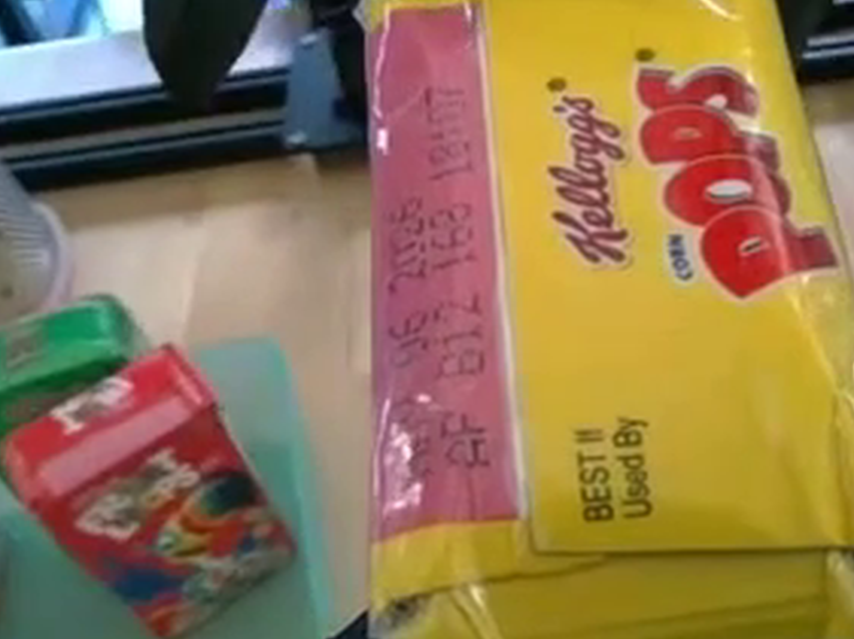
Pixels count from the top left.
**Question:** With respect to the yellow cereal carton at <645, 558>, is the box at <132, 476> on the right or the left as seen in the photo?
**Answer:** left

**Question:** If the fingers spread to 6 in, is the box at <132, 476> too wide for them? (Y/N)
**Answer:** N

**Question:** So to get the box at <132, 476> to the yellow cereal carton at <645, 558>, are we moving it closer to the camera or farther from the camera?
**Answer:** closer

